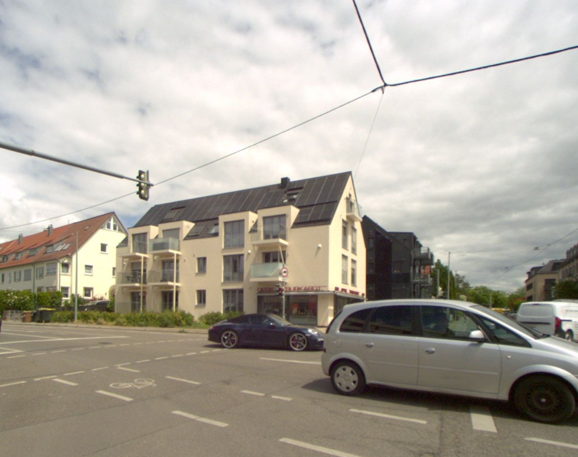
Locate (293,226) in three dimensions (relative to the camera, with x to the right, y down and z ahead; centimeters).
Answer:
(19, -5, 3016)

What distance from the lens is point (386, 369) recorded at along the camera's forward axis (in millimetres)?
5887

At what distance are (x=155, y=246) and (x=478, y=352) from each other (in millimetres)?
31383

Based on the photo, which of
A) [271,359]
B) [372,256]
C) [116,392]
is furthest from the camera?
[372,256]

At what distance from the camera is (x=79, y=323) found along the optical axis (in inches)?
1227

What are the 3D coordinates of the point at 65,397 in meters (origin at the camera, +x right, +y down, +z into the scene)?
(-3.96, 2.91, 6.15)

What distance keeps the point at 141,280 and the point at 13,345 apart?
21583 mm

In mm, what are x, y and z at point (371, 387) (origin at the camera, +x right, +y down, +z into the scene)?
(1287, 2463, 5966)

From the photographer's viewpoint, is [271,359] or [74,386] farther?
[271,359]

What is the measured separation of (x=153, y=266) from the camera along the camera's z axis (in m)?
34.9

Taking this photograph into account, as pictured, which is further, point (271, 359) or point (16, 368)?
point (271, 359)

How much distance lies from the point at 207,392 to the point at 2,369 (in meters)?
5.91

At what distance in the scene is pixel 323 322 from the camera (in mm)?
6713

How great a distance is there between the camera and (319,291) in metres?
28.1

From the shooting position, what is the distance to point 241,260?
31146 mm

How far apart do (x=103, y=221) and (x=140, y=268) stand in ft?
58.1

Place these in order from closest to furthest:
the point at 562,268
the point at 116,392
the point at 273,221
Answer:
the point at 116,392 → the point at 273,221 → the point at 562,268

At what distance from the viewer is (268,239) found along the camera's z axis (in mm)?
31062

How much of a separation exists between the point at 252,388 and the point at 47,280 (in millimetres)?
47755

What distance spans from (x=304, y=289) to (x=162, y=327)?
10.8m

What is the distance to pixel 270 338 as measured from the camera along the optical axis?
43.5ft

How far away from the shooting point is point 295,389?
6609mm

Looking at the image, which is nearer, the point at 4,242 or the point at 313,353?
the point at 313,353
